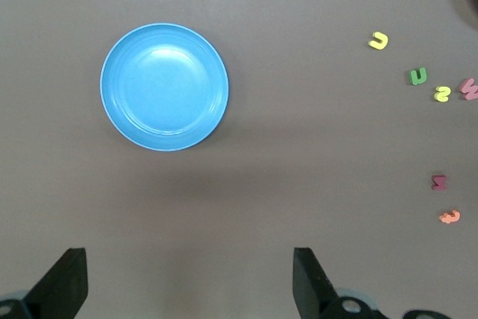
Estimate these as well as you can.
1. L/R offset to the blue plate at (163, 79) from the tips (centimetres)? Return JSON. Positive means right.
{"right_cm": -6.9}
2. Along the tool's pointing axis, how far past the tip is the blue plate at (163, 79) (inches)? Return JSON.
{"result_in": 15.6}
